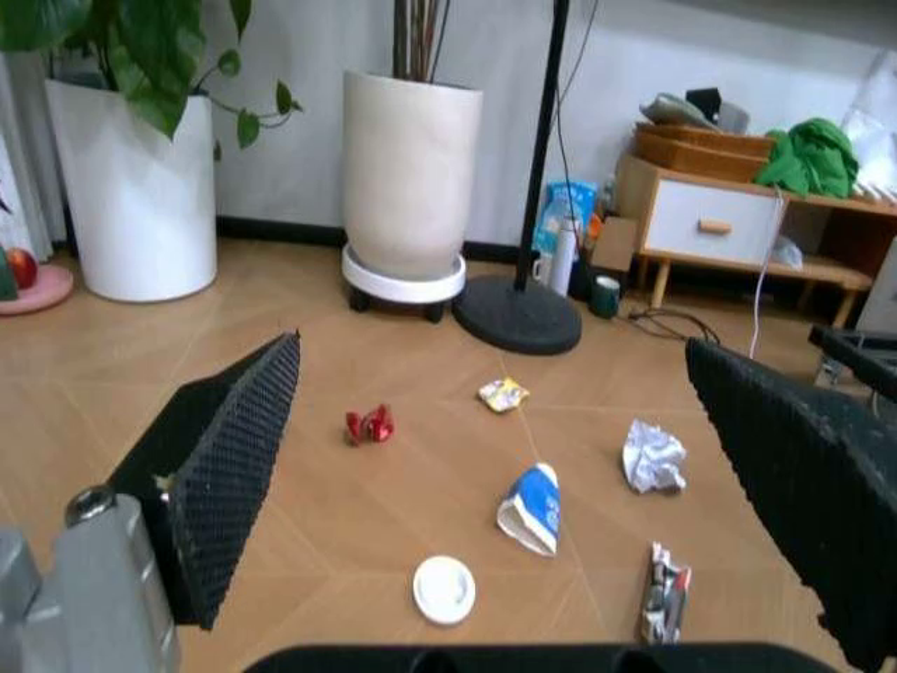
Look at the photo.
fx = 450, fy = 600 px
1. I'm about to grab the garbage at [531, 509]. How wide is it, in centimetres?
Roughly 11.4 centimetres
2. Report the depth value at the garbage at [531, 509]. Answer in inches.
Roughly 30.4 inches
